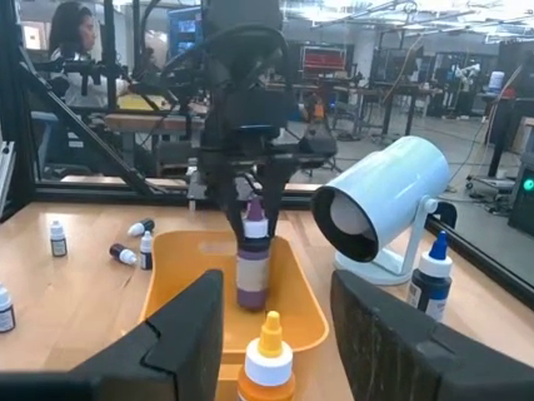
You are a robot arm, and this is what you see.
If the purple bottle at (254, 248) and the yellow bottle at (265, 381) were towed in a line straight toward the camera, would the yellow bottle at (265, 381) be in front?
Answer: Yes.
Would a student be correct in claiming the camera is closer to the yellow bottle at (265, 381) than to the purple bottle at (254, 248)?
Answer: Yes.
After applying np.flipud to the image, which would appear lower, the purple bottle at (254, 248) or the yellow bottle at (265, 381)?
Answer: The purple bottle.
